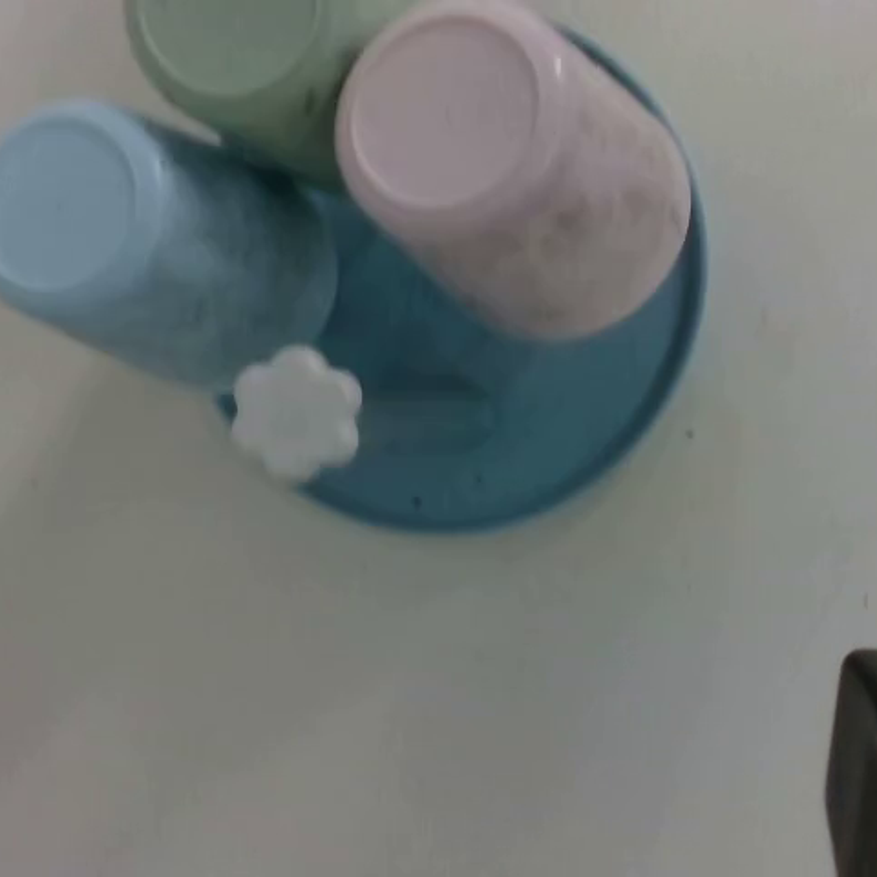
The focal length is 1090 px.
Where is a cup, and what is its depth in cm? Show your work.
Pixel: (185, 260)
Endpoints: (108, 353), (195, 142)
Apparent size = sqrt((195 - 108)^2 + (353 - 142)^2) = 228 px
Physical size: about 6.0 cm
Depth = focal length * physical size / apparent size = 1090 * 6.0 / 228 = 28.7 cm
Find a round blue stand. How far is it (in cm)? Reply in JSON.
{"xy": [488, 428], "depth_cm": 38.9}
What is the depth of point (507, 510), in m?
0.39
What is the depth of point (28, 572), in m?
0.45
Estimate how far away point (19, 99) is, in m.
0.45
